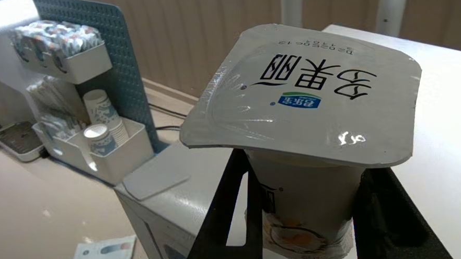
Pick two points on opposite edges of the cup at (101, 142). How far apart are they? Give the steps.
True size ≈ 7.9 cm
Endpoints: (92, 125), (107, 154)
Size in the image = √((107 - 92)² + (154 - 125)²) = 33 px
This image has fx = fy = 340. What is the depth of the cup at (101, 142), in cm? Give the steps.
Distance = focal length × true size / size in the image = 340 × 7.9 / 33 = 81.4 cm
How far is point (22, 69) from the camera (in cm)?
86.5
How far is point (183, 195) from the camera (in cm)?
21.0
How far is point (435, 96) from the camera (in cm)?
28.0
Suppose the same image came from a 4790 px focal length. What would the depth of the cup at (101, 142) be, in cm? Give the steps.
Distance = focal length × true size / size in the image = 4790 × 7.9 / 33 = 1146.7 cm
